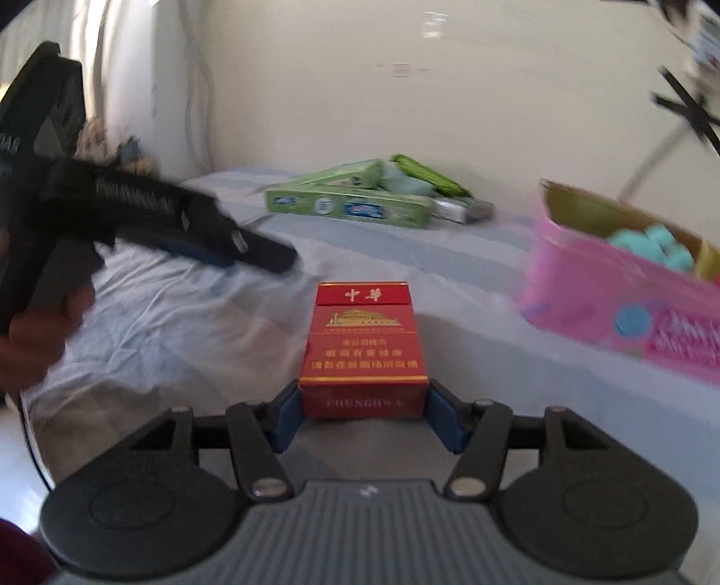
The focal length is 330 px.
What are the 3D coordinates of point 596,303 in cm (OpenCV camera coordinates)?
(14.1, -0.6, 17.4)

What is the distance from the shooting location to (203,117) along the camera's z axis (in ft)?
2.224

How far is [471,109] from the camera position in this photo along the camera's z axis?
421 mm

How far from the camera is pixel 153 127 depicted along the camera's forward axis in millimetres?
586

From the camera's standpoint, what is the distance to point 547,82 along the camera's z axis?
33.9cm

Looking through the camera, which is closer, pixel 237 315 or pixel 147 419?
pixel 147 419

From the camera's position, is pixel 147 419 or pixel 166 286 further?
pixel 166 286

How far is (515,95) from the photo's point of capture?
1.235ft

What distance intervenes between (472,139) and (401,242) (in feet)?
0.923

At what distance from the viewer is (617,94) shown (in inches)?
11.42

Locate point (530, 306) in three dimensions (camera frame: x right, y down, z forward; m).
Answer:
(0.105, -0.004, 0.201)

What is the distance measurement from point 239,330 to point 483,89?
47.0 cm

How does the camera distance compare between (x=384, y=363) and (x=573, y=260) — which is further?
(x=573, y=260)

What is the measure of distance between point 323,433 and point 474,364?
89 mm

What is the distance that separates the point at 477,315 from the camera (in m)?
0.208

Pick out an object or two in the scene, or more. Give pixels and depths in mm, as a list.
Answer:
- red cigarette pack [362, 348]: 132 mm
- striped bed [171, 324]: 184 mm

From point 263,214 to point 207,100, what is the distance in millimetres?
607

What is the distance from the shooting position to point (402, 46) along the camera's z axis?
16.20 inches
